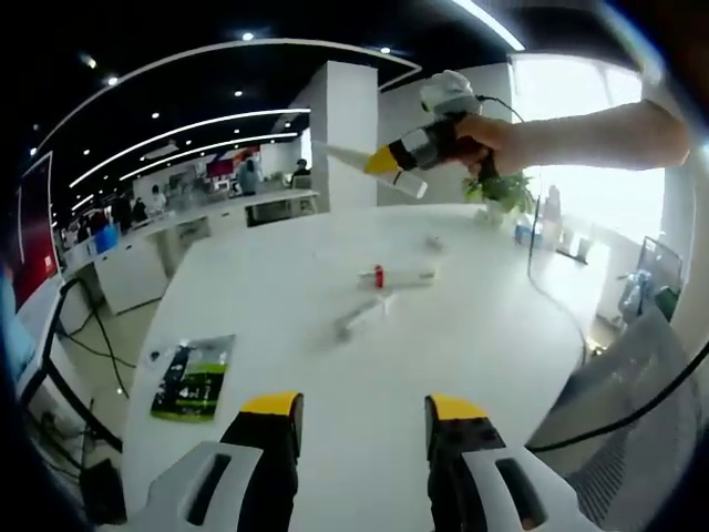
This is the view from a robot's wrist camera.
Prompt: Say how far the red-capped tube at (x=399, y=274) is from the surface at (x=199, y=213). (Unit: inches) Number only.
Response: 102.2

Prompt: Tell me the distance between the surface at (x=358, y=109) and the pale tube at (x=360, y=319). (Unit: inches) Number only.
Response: 113.3

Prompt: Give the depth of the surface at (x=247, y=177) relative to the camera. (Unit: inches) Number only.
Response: 135.2

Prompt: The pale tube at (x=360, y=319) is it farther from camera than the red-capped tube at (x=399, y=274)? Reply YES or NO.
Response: NO

